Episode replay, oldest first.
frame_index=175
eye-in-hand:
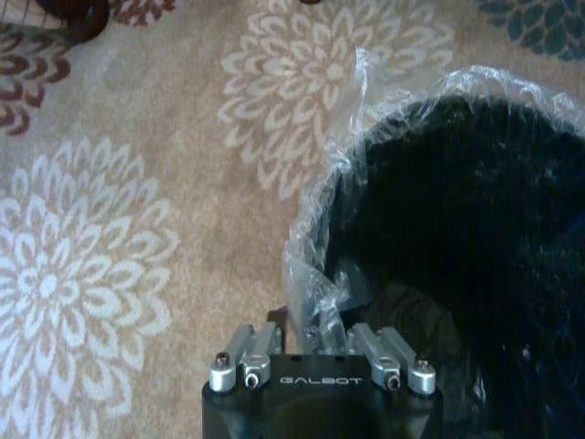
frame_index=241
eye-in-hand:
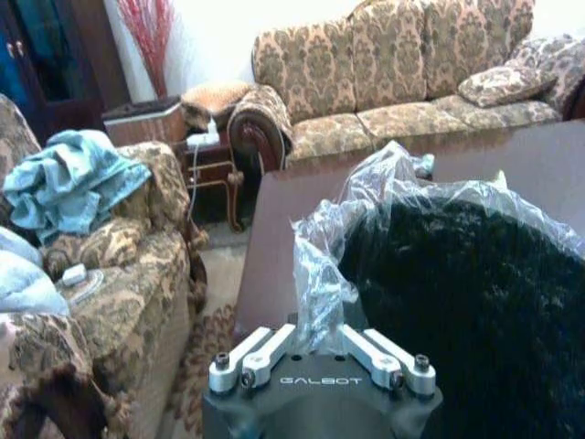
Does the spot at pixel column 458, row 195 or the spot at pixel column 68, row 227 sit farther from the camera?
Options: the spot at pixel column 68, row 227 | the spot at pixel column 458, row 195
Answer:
the spot at pixel column 68, row 227
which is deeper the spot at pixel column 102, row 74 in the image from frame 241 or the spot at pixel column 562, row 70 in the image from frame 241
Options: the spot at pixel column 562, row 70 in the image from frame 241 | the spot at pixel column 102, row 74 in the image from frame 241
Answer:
the spot at pixel column 102, row 74 in the image from frame 241
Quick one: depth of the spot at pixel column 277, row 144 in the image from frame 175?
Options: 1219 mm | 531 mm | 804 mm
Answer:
531 mm
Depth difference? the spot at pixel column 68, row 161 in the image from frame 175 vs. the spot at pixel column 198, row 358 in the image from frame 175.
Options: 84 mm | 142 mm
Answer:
142 mm
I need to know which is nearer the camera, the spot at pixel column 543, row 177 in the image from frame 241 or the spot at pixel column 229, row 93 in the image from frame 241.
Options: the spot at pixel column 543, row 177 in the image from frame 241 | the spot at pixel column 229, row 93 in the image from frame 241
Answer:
the spot at pixel column 543, row 177 in the image from frame 241
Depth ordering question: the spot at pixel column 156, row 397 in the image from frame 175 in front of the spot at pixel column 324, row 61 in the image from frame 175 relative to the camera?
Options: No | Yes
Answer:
Yes
